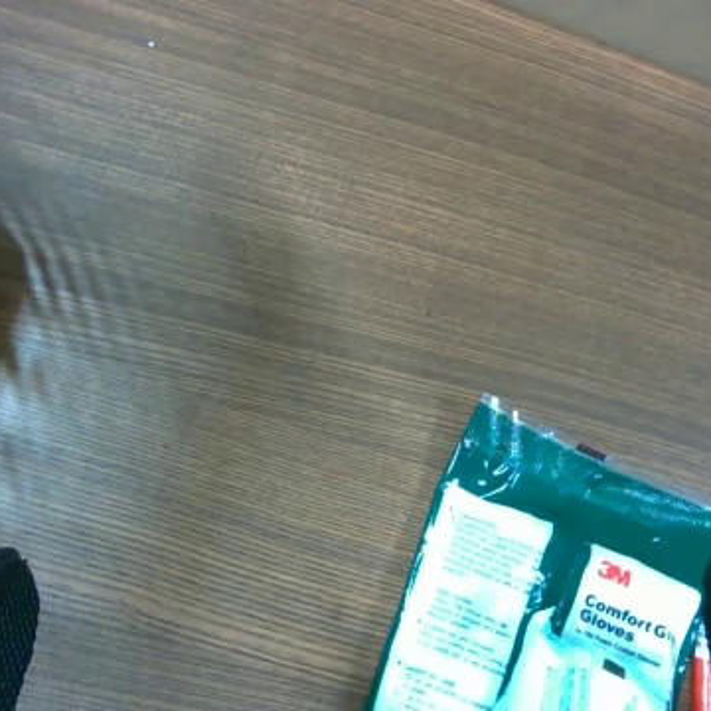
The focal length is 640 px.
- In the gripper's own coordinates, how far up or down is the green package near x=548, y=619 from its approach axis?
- 15.5 cm down
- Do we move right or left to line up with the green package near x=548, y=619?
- Right
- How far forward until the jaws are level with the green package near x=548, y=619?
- 13.1 cm
